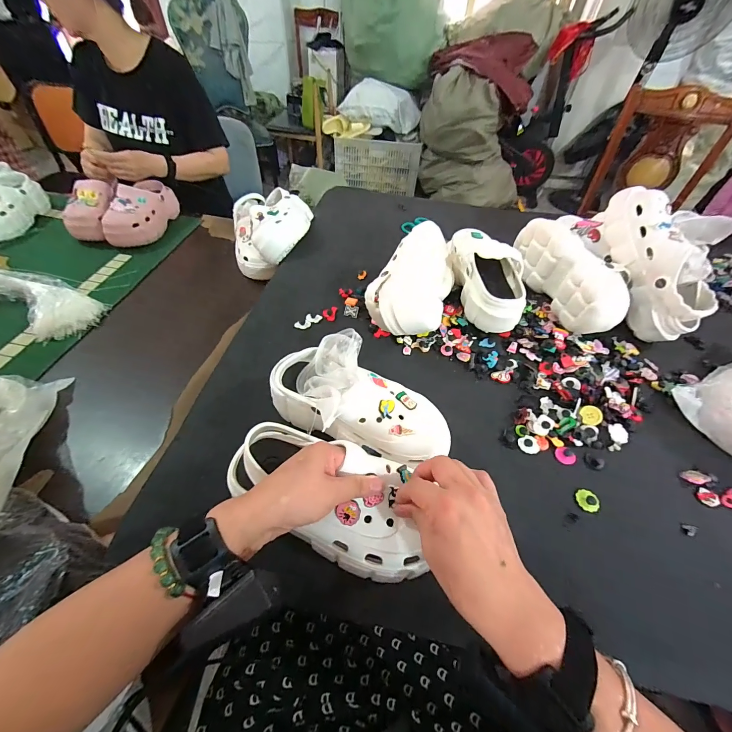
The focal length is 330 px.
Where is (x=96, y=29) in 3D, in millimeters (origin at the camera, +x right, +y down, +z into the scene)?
(-711, -886, 861)

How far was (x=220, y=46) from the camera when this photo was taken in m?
1.972

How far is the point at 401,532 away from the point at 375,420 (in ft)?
0.392

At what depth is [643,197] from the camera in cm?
54.7

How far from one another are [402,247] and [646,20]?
2.470 meters

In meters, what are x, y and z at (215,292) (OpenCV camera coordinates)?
(-0.400, -0.195, 0.865)

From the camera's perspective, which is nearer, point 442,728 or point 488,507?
point 488,507

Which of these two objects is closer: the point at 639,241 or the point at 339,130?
the point at 639,241

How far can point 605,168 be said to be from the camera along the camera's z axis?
1.383 m

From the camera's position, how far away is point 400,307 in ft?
1.659

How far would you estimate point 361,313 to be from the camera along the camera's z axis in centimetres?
62.2

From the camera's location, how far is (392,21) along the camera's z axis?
199.7 centimetres

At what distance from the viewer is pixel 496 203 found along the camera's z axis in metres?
2.308

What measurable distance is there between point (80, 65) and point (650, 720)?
1673 mm

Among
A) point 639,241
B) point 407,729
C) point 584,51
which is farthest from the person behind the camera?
point 584,51

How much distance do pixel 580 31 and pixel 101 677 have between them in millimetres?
2984

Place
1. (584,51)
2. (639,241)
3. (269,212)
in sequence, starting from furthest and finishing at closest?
(584,51) > (269,212) > (639,241)

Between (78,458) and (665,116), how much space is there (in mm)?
2112

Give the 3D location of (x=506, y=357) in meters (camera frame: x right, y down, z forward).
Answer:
(0.240, -0.015, 0.560)

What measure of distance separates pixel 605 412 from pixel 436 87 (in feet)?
7.463

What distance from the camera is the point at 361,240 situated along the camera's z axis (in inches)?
32.48

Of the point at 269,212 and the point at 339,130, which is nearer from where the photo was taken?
the point at 269,212

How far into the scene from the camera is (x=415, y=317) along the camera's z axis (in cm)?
50.4
